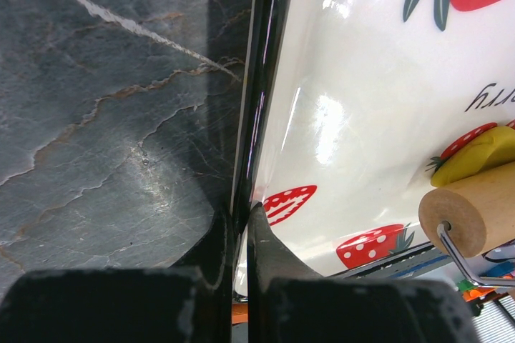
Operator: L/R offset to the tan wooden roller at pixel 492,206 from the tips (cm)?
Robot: Measured sideways from the fingers, the position of the tan wooden roller at pixel 492,206 is 12.8 cm right.
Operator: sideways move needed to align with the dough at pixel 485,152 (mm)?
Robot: Lining my fingers up with the dough at pixel 485,152 takes a sideways move of 138 mm right.
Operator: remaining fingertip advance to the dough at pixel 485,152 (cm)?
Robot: The dough at pixel 485,152 lies ahead of the gripper tips, along the gripper axis, by 3.9 cm.
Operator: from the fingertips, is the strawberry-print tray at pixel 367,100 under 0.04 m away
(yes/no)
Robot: no
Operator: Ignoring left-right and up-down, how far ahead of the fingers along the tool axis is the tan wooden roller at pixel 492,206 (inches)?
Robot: Projected onto the approach axis, the distance from the fingertips to the tan wooden roller at pixel 492,206 comes to 0.2 in.
